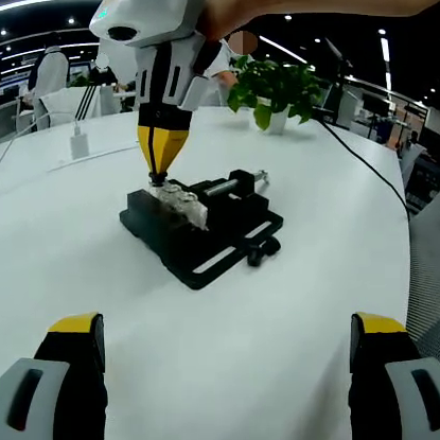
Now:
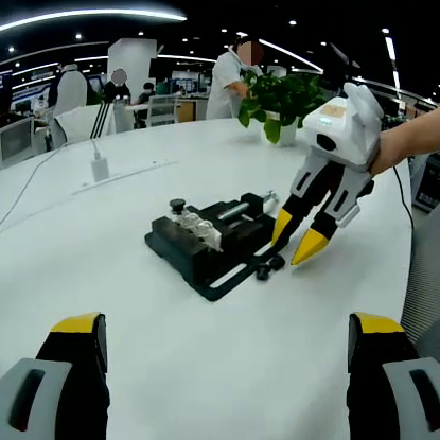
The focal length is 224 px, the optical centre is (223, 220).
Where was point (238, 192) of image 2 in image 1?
[225, 172]
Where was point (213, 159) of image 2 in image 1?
[200, 141]
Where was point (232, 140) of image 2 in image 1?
[220, 125]
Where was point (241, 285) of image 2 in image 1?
[229, 271]
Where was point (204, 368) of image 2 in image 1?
[185, 372]
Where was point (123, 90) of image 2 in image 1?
[110, 76]
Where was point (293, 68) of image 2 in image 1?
[284, 63]
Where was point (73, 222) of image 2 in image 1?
[45, 199]
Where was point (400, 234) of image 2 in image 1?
[397, 226]
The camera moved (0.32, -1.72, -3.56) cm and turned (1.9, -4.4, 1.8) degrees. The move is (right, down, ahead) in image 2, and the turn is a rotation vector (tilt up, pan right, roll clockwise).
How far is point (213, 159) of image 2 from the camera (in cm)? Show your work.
In image 1: (200, 141)
Lens distortion: small
Without the rotation = (200, 141) rotated by (-1.9, 4.4, -1.8) degrees = (215, 150)
Parallax in y = 150 - 159 = -9 px, too small to triangulate
Estimated depth ≈ 59.6 cm
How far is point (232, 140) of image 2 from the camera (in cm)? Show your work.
In image 1: (220, 125)
Lens distortion: too large to triangulate
Estimated depth ≈ 83.0 cm
